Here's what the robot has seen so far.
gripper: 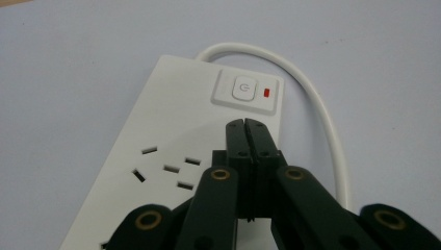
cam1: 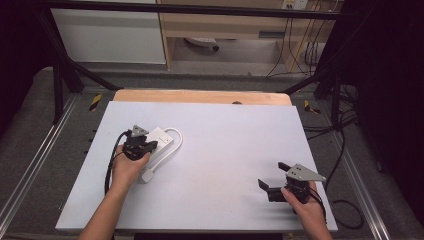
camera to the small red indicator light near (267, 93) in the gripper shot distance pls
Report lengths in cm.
About 13.7 cm

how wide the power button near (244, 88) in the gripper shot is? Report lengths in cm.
About 1.2 cm

